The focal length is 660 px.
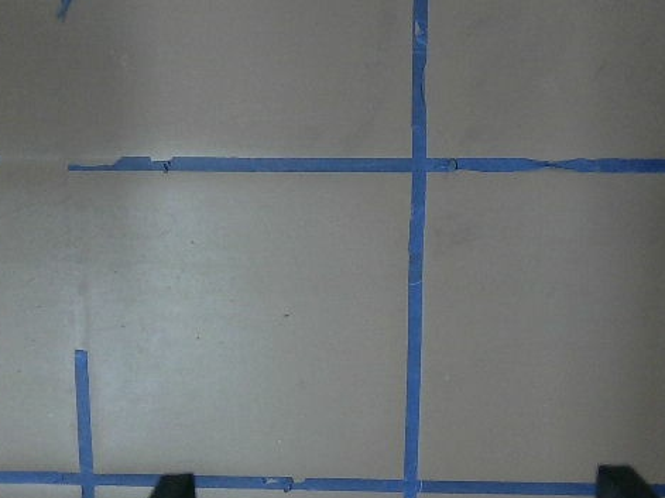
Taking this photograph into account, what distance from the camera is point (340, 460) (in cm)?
50.1

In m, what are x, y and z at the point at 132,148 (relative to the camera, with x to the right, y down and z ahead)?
(-0.143, -0.071, 0.469)

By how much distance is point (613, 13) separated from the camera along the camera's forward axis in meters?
0.44

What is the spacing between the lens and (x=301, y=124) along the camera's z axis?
461mm

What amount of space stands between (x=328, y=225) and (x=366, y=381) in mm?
121

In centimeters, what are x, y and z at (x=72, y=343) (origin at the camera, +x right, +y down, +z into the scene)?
(-19.5, 7.1, 49.4)

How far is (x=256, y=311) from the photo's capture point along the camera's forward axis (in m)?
0.48

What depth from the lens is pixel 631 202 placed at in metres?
0.46

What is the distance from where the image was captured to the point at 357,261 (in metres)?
0.47

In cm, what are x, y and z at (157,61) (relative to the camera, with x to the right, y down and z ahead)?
(-12.2, -13.1, 45.8)

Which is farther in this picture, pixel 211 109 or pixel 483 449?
pixel 483 449

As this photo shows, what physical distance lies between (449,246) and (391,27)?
0.16 m

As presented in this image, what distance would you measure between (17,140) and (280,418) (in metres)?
0.28

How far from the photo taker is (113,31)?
0.46 m

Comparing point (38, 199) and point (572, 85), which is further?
point (38, 199)

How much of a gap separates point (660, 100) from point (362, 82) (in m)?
0.20

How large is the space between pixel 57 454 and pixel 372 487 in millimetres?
244

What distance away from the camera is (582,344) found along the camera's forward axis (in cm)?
47.8

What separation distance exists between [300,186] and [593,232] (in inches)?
8.32

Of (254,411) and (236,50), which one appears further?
(254,411)

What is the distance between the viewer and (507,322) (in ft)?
1.57
